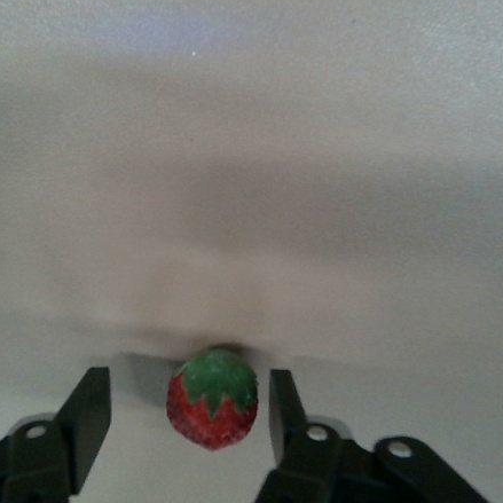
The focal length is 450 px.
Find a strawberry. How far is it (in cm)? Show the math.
Position in the image: (212, 388)
Edge pixels: (192, 440), (235, 354)
Apparent size = sqrt((235 - 192)**2 + (440 - 354)**2) = 96 px
Actual size ~ 3.1 cm
Distance = focal length * actual size / apparent size = 450 * 3.1 / 96 = 14.5 cm
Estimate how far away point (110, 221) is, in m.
0.149
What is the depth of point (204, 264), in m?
0.154
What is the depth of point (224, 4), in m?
0.128
